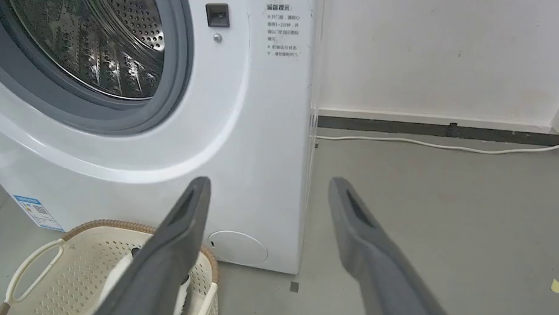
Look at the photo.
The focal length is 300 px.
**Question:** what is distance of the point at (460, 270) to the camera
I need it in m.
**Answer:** Around 0.596 m

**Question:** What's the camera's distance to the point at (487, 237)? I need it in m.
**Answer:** Around 0.652 m

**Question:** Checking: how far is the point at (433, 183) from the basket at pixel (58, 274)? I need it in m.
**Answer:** Around 0.844 m

